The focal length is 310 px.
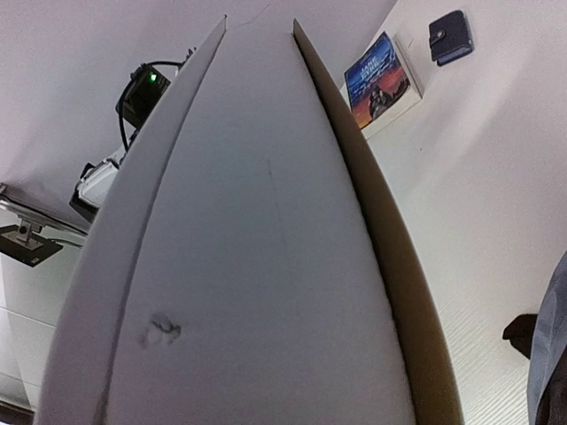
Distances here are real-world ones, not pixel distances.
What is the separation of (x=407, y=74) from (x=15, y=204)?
0.997 metres

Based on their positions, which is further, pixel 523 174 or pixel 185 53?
pixel 185 53

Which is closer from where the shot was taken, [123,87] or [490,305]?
[490,305]

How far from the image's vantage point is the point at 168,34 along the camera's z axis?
0.562 metres

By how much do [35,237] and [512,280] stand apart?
3.716ft

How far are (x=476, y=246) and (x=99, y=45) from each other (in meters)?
0.784

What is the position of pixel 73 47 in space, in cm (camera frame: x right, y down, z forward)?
(-45.7, -37.2, 50.9)

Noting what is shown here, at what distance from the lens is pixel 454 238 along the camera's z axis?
338mm

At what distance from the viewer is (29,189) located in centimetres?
65.3

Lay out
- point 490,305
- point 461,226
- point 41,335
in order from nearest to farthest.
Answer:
point 490,305, point 461,226, point 41,335

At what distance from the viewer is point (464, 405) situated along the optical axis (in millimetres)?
244

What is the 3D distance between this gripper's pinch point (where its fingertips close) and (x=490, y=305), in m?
0.294

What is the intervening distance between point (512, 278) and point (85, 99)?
0.846m

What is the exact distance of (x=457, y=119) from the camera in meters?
0.379

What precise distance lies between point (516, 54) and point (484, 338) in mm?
382

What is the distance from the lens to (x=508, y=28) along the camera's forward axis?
0.314 metres

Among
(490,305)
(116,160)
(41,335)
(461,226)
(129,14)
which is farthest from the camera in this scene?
(41,335)

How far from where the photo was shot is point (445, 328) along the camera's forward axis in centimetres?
30.8

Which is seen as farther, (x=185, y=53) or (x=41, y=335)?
(x=41, y=335)

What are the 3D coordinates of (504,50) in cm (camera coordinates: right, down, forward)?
(33.5, -23.9, 31.8)

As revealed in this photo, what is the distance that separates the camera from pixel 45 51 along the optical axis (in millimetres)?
488

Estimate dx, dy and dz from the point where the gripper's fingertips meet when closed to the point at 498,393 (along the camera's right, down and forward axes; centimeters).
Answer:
(22.6, 13.5, 12.5)

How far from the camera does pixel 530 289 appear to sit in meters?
0.233

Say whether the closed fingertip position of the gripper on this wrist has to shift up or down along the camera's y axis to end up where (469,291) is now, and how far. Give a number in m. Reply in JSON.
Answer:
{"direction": "down", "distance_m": 0.040}

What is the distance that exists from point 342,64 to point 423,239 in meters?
0.508

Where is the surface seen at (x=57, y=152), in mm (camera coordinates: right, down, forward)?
(-561, -154, 630)

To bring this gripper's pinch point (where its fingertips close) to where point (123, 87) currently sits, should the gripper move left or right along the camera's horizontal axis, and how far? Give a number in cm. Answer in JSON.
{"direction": "left", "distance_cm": 35.3}
